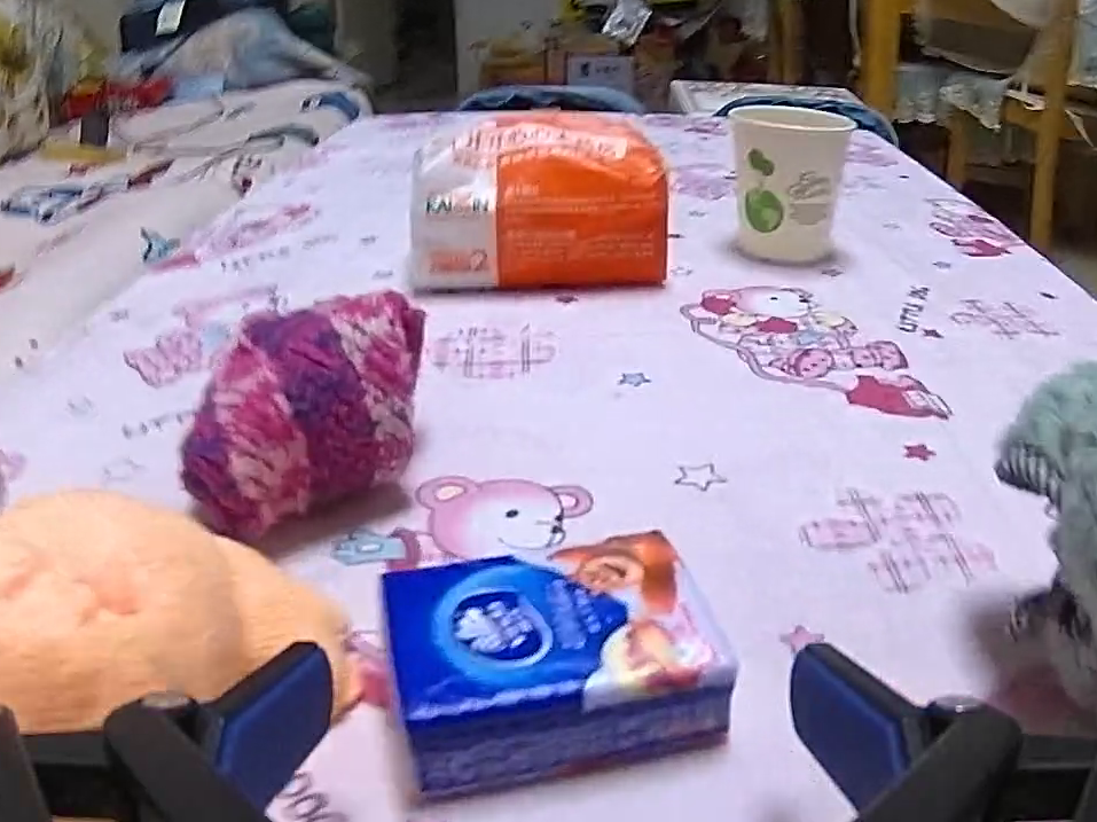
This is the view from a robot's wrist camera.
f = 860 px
Input: After a horizontal flip of the picture, which one should I tell a viewer is the rightmost, the orange tissue pack near 541,209 or the paper cup?
Options: the paper cup | the orange tissue pack
Output: the orange tissue pack
Input: A tray lid slides in from the camera's right side. Which is hidden last: the peach plush toy or the blue tissue pack near 557,662?
Options: the blue tissue pack | the peach plush toy
Output: the peach plush toy
Input: To push the paper cup off the farther of the photo's left and right edges, which side of it do I poke, left or right?
Options: right | left
Output: right
Input: At the same distance, could all of the orange tissue pack near 541,209 be captured in a frame sized to just contain the blue tissue pack near 557,662?
Options: yes | no
Output: no
Input: To touch the peach plush toy, would the camera have to travel farther than the paper cup is from it?
Options: yes | no
Output: no
Input: When a scanner sweeps this picture from top to bottom, does it reach the peach plush toy later than the paper cup?
Options: no | yes
Output: yes
